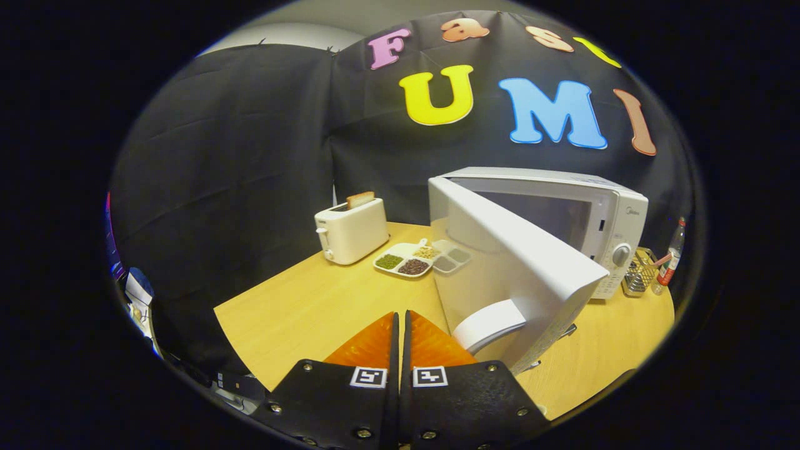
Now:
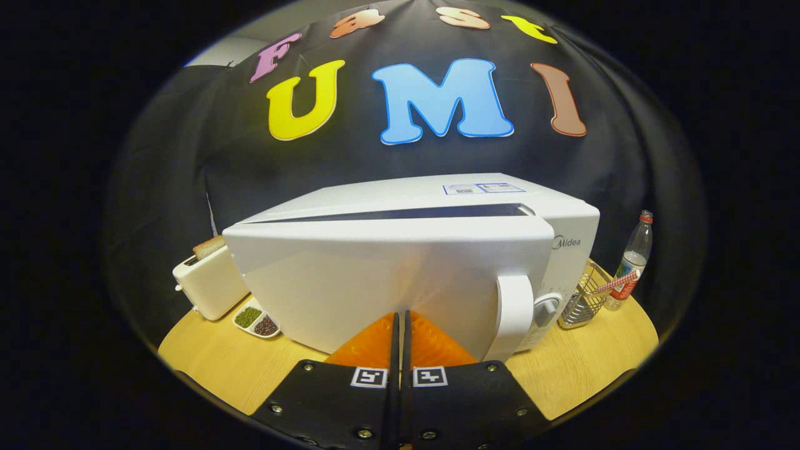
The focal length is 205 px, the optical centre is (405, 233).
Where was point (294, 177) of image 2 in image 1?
[434, 156]
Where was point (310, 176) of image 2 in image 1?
[450, 158]
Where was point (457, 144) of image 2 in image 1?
[566, 150]
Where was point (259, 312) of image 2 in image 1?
[400, 258]
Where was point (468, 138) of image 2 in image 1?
[575, 146]
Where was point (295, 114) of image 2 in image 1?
[434, 104]
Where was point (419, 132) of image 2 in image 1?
[539, 136]
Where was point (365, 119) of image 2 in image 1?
[493, 119]
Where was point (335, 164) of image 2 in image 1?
[473, 151]
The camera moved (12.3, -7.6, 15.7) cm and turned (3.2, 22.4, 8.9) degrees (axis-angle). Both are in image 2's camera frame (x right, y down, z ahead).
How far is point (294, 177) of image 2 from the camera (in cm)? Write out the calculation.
In image 1: (434, 156)
Lens distortion: too large to triangulate
Depth by eye ~ 54.7 cm
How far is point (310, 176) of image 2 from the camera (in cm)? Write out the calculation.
In image 1: (450, 158)
Lens distortion: too large to triangulate
Depth by eye ~ 54.5 cm
